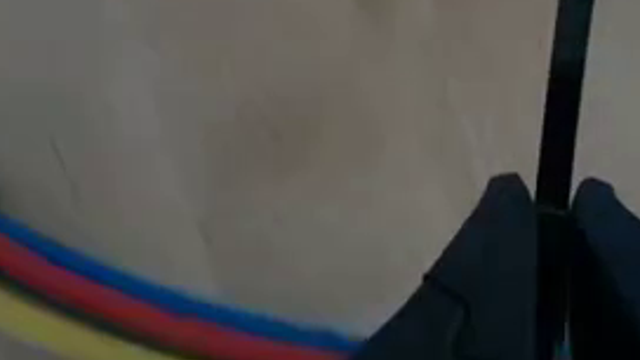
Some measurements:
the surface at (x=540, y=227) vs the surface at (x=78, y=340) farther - the surface at (x=78, y=340)
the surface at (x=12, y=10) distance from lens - 16.9 centimetres
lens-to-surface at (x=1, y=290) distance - 14.6 centimetres
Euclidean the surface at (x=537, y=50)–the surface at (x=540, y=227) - 6.8 centimetres
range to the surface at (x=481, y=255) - 8.1 centimetres
